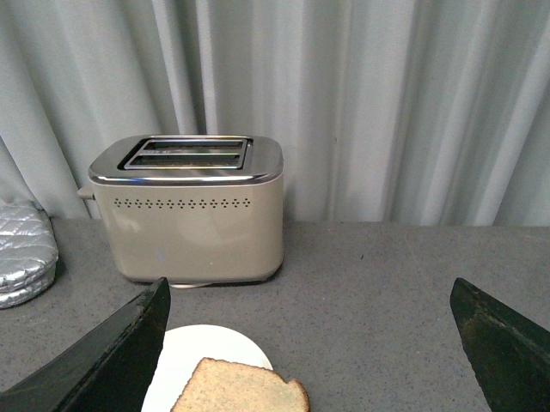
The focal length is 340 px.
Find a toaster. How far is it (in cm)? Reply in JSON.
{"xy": [188, 215], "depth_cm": 42.9}
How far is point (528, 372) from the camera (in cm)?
7.3
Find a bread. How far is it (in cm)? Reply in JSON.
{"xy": [245, 390], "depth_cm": 34.0}
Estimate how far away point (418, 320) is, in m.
0.446
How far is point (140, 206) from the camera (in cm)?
42.5
